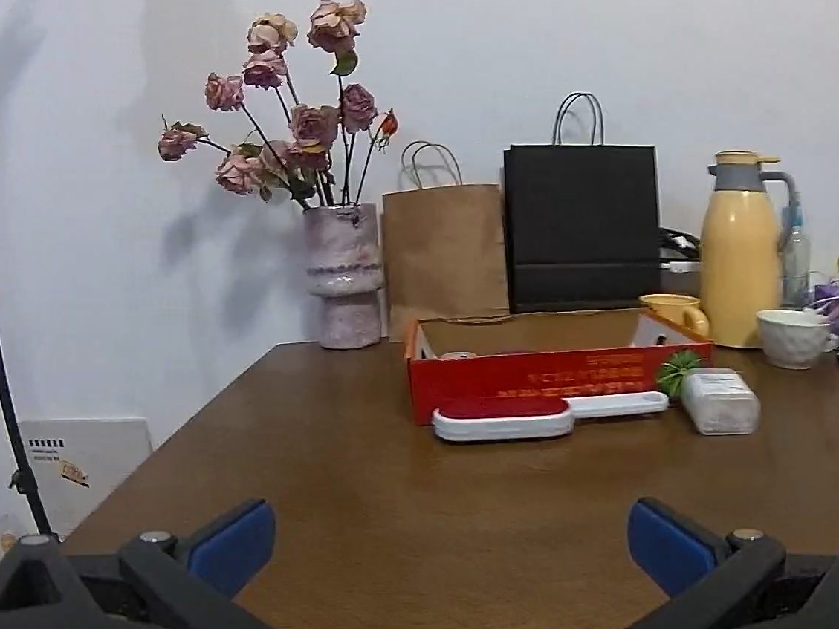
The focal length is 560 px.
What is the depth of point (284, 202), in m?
0.961
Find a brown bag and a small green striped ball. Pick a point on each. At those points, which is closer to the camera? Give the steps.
Brown bag: pixel (446, 250), depth ≈ 92.2 cm
Small green striped ball: pixel (680, 373), depth ≈ 55.0 cm
Compare the depths: 55.0 < 92.2
Closer to the camera: small green striped ball
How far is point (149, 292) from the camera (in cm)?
100.0
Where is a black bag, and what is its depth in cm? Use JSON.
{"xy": [581, 228], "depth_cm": 86.9}
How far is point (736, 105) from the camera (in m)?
0.908
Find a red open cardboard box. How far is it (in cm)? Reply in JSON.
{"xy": [554, 376], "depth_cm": 54.5}
